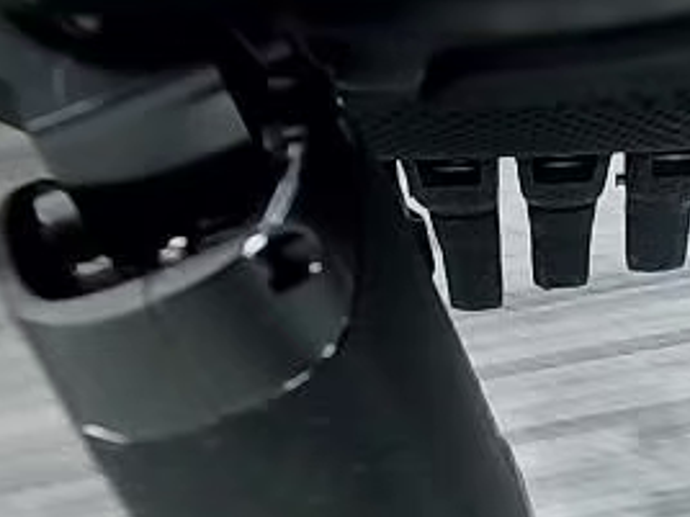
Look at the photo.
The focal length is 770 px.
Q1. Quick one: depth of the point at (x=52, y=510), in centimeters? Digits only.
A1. 63.6

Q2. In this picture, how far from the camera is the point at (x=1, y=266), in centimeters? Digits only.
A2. 7.3

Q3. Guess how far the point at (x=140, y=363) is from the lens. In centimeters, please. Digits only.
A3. 6.7

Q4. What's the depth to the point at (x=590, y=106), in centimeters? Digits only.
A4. 6.9

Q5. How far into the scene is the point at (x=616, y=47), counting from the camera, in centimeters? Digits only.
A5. 5.8

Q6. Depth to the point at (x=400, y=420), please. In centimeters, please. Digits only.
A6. 7.6

